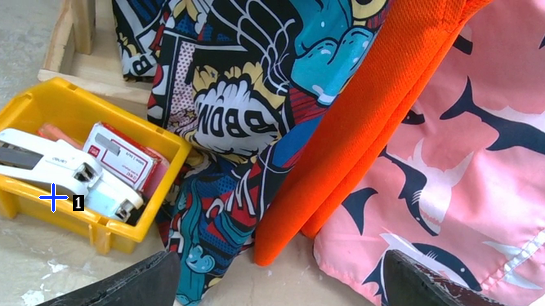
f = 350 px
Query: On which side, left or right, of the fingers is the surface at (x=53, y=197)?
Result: Left.
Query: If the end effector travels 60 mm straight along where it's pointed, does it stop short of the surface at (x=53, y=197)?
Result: Yes.
